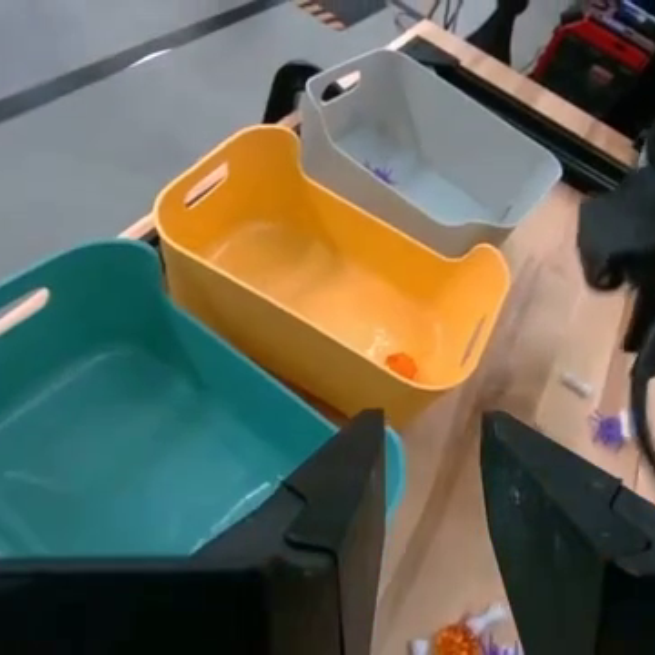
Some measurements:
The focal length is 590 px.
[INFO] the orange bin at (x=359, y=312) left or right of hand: Left.
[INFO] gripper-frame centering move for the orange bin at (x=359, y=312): 0.028 meters left, then 0.076 meters down.
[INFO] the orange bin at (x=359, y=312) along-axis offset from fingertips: 0.312 meters.
